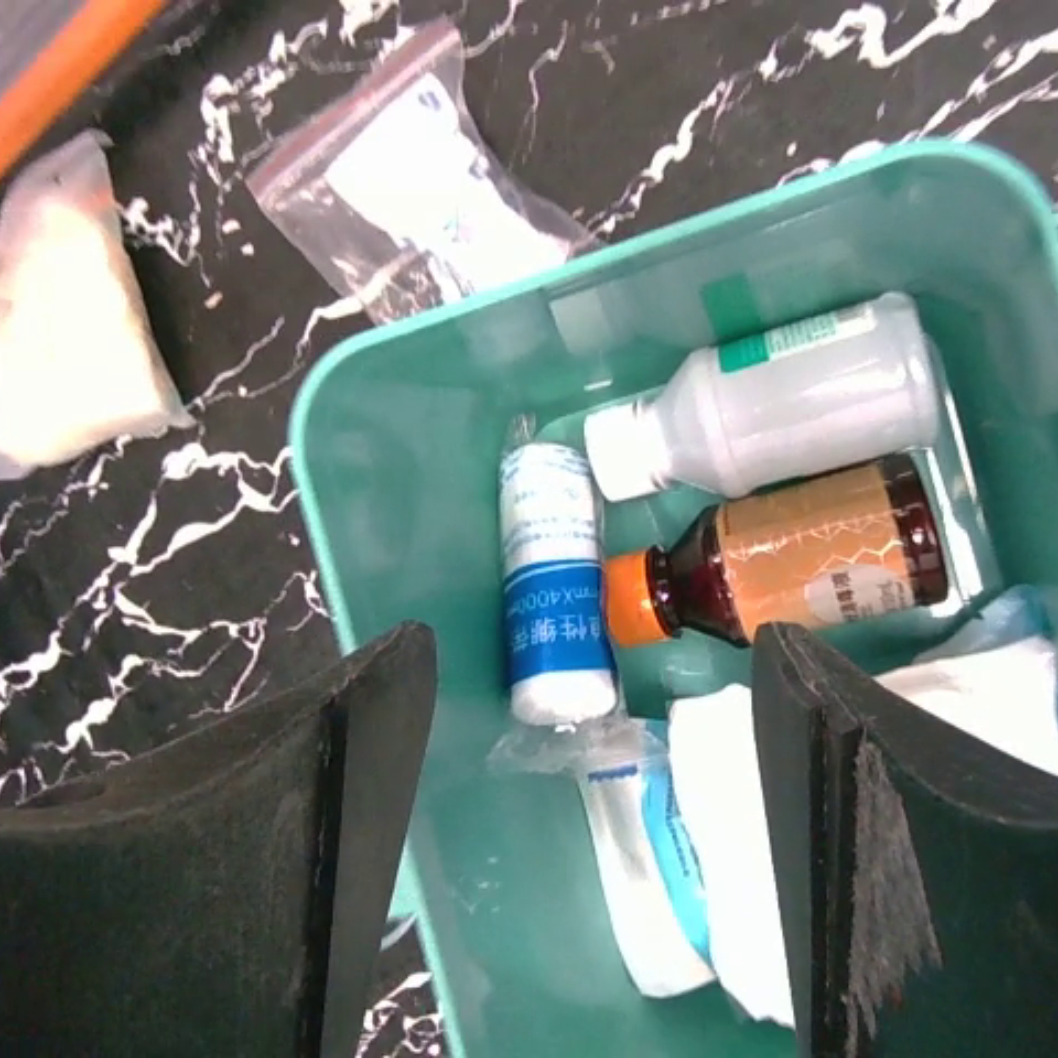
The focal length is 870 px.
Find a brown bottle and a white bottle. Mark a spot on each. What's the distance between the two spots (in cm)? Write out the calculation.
Brown bottle: pixel (836, 549), depth ≈ 23.5 cm
White bottle: pixel (829, 391), depth ≈ 23.5 cm
Difference in the image plane ≈ 4.3 cm
Depth difference = 23.5 − 23.5 = 0.0 cm
Distance = √(difference in the image plane² + depth difference²) = √(4.3² + 0.0²) = 4.3 cm
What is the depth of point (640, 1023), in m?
0.267
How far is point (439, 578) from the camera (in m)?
0.226
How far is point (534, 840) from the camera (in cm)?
24.0
